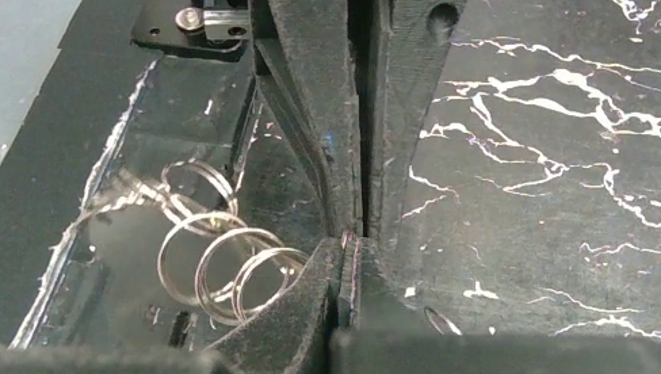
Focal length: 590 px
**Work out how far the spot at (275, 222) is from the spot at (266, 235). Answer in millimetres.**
9 millimetres

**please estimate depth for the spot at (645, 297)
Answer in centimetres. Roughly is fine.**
28 centimetres

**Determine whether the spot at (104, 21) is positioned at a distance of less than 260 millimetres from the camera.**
nope

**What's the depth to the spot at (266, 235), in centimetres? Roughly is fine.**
30 centimetres

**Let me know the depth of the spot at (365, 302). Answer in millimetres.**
98 millimetres

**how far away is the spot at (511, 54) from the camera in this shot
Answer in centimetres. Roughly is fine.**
37 centimetres

